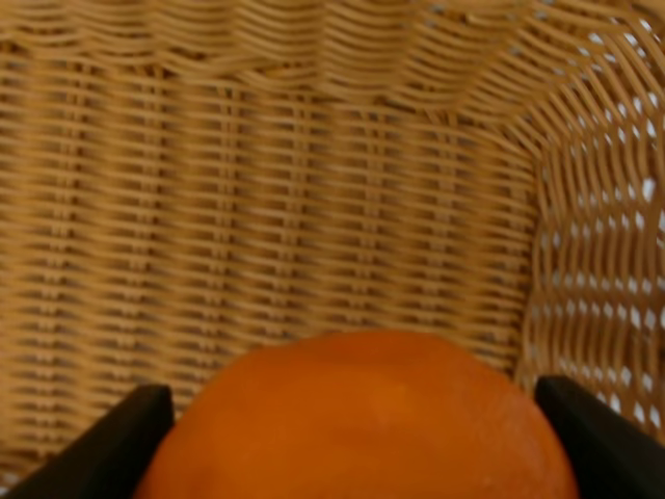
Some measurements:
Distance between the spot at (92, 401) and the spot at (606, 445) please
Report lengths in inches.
7.3 in
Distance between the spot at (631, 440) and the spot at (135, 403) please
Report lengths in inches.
3.1 in
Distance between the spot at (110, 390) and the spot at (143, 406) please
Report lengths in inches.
5.2 in
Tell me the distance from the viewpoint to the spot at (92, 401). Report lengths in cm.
22.7 cm
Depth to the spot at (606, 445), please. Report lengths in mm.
92 mm
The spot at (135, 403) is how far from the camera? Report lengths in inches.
4.2 in
